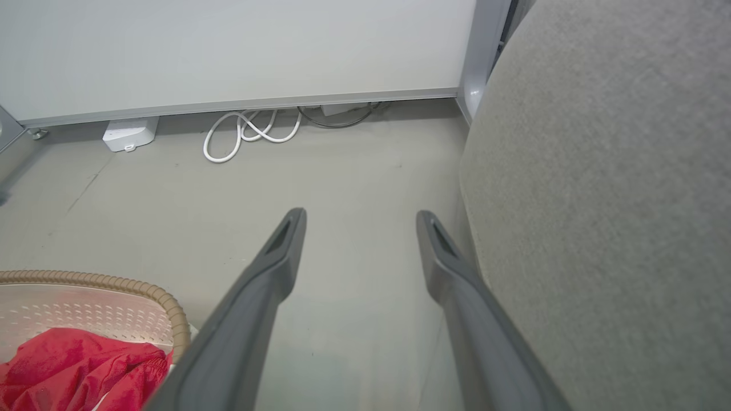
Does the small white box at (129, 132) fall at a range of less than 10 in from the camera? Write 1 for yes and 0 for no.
0
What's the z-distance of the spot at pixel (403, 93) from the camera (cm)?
52.7 cm
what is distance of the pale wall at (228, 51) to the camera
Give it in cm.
45.6 cm
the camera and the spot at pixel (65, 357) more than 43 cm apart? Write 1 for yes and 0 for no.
0
